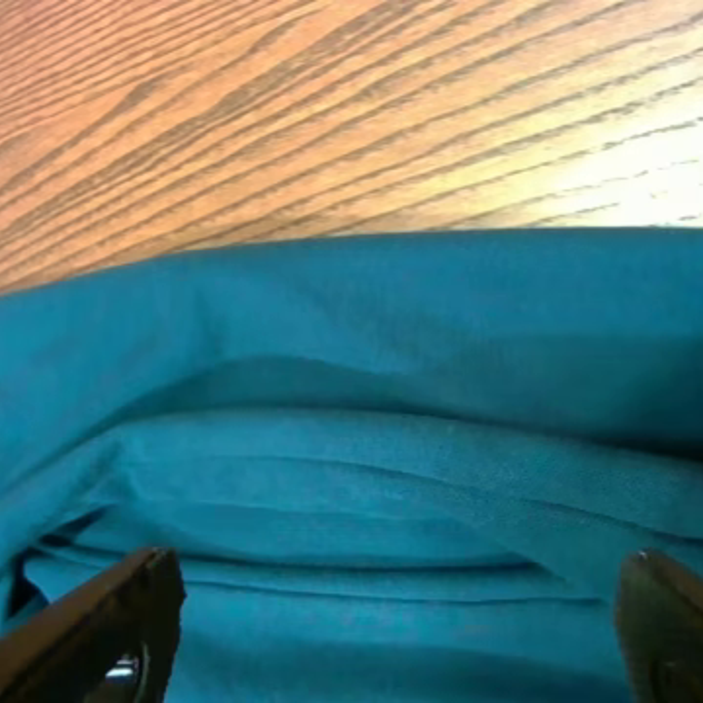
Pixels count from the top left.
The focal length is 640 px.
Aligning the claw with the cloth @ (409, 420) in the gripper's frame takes 0.3 cm to the right and 3.4 cm down.
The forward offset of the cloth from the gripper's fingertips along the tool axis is 10.3 cm.
